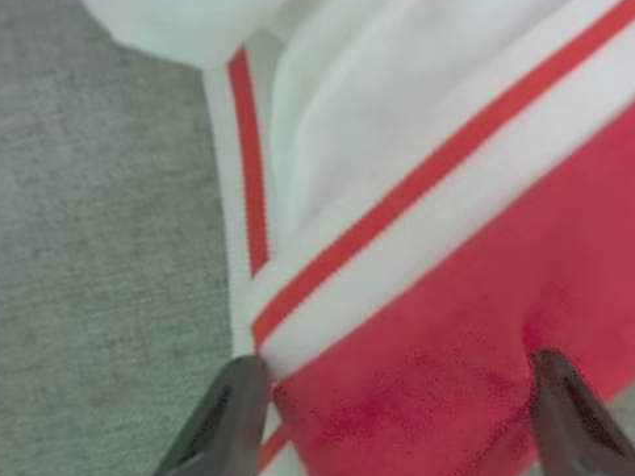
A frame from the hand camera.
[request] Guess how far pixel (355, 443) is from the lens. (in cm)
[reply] Around 11 cm
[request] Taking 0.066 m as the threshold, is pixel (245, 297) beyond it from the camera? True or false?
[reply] True
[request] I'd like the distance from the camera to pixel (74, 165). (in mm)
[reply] Around 123 mm
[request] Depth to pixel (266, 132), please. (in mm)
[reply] Around 114 mm
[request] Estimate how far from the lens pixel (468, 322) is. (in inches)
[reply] Around 4 in
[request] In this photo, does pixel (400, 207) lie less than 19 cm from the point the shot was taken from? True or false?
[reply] True
